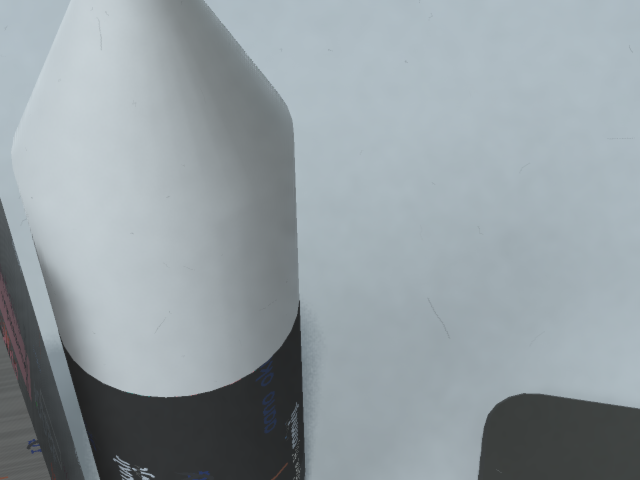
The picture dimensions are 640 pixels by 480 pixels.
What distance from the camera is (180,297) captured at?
1.095ft

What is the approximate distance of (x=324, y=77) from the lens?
74.3 cm

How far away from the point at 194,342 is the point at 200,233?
48 millimetres

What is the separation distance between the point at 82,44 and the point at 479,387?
0.33m

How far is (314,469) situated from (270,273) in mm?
203

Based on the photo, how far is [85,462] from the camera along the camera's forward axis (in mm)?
532

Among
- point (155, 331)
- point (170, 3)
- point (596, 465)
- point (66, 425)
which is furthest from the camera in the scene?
point (596, 465)

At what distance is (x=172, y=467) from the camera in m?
0.40

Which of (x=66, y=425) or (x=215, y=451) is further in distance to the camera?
(x=66, y=425)

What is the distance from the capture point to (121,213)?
1.021 feet

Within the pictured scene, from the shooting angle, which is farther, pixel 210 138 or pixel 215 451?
pixel 215 451

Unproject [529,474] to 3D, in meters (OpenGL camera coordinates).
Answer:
(0.098, -0.110, -0.514)

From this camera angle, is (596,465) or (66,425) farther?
(596,465)

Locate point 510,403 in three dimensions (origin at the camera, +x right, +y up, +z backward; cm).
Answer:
(9.4, -8.1, -54.2)

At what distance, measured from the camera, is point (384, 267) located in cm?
62.0

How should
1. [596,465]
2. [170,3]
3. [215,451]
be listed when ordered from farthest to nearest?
[596,465], [215,451], [170,3]

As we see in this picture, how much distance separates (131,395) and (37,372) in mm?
53

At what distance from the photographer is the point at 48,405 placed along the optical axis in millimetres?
422

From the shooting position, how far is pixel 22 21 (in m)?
0.79

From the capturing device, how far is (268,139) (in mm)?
328

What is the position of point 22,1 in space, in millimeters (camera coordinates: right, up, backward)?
(-220, 176, -810)

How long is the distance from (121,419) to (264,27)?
455 mm
